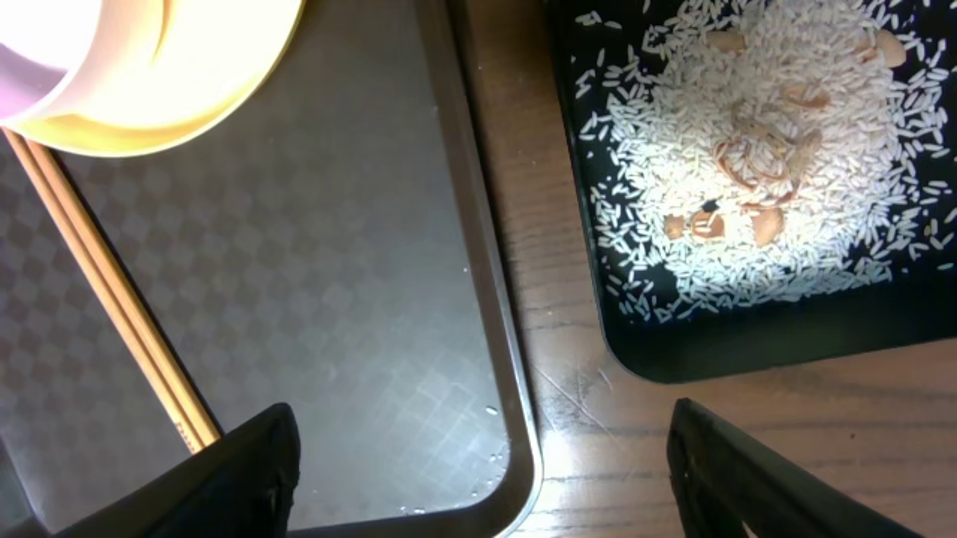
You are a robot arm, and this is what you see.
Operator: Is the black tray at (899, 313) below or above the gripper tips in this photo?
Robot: Above
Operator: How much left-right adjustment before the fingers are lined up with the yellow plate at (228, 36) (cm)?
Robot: Left 10.7 centimeters
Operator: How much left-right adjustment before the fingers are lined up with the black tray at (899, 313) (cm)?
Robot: Right 16.8 centimeters
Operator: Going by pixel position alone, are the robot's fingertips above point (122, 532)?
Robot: Yes
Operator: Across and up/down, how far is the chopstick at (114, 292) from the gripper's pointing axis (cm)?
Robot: Left 17.8 centimeters, down 3.9 centimeters
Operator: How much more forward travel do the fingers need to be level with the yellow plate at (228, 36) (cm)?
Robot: 15.8 centimeters
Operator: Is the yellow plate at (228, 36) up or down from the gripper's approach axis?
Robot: Up
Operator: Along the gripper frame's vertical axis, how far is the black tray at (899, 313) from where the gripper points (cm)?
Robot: Down 2.4 centimeters
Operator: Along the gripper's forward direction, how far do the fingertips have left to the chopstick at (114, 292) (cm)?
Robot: 13.8 centimeters
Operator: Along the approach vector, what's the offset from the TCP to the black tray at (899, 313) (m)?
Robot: 0.095 meters
